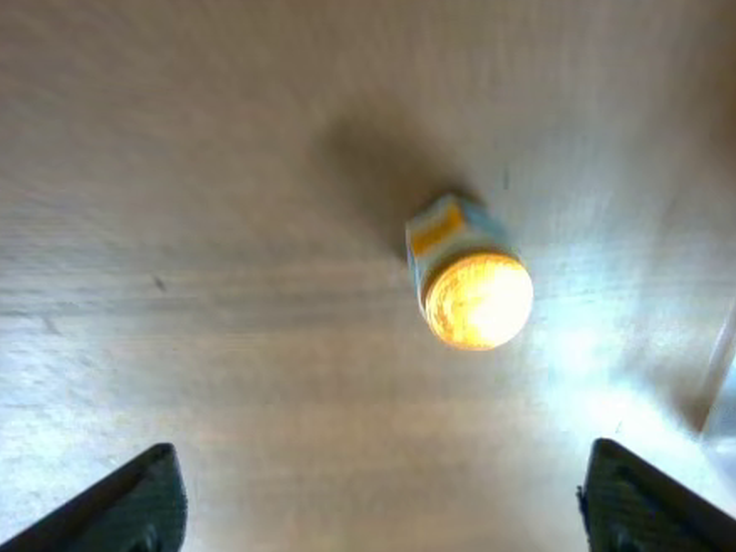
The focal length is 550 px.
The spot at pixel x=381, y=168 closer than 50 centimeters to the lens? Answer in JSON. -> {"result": true}
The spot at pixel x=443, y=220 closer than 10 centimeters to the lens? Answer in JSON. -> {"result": false}
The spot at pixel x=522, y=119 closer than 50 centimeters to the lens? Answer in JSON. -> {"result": true}
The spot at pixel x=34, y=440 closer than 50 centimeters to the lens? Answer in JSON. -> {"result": true}
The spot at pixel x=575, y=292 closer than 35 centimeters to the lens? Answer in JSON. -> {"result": true}
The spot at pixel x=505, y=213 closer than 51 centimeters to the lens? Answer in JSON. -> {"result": true}
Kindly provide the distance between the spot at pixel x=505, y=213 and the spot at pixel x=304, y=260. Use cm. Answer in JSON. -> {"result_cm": 8.9}
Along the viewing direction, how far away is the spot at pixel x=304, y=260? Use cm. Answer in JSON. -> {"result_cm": 23.8}
